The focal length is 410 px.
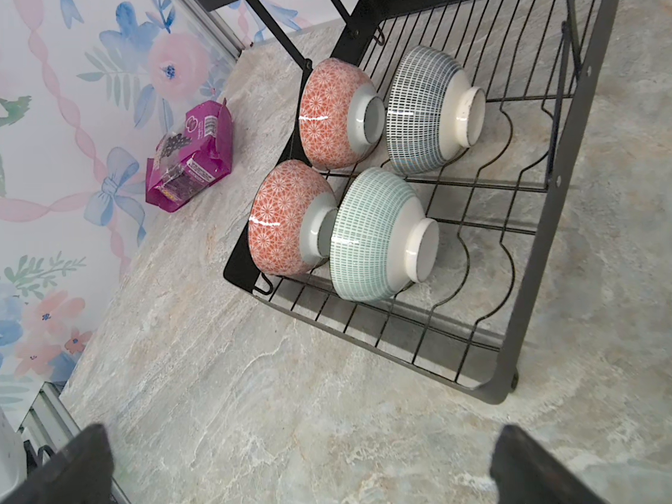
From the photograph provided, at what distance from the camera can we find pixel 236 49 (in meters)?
0.85

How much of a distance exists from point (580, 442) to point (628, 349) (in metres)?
0.07

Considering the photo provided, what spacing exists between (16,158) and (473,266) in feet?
2.26

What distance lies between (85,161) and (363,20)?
525 millimetres

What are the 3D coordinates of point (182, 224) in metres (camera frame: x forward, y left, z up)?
(0.672, 0.266, 0.045)

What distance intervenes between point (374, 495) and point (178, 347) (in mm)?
324

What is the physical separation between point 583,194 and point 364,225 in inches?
7.41

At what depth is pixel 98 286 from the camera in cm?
73.3

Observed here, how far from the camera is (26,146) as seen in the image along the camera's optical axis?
0.61 meters

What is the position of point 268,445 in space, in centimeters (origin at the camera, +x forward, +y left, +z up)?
(41.0, 6.9, -17.6)

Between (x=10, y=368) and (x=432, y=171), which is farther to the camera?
(x=10, y=368)

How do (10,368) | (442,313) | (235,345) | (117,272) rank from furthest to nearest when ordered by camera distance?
1. (117,272)
2. (10,368)
3. (235,345)
4. (442,313)

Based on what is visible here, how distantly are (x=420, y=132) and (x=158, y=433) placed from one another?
0.45 m

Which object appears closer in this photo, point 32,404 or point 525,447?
point 525,447

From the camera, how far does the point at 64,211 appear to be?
0.67m

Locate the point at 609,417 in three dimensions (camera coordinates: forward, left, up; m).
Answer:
(0.287, -0.176, -0.099)

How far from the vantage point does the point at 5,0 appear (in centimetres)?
55.4

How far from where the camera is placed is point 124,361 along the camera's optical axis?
599mm

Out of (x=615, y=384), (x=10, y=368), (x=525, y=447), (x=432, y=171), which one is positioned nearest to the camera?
(x=525, y=447)

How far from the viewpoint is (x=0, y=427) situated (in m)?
0.36

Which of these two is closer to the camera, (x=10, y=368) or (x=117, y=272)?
(x=10, y=368)

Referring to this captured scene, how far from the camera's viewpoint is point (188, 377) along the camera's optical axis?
1.676ft

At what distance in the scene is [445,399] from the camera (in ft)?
1.12
